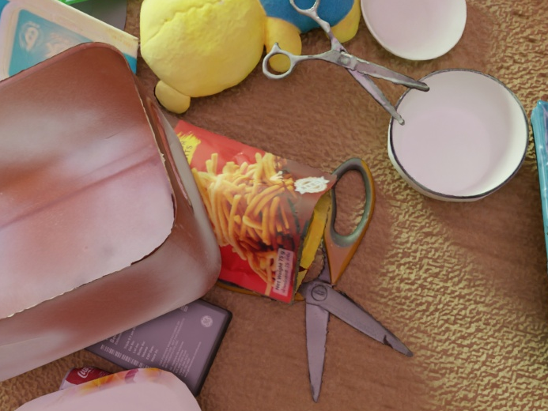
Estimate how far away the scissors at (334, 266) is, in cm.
65.8
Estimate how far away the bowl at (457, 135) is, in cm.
63.8
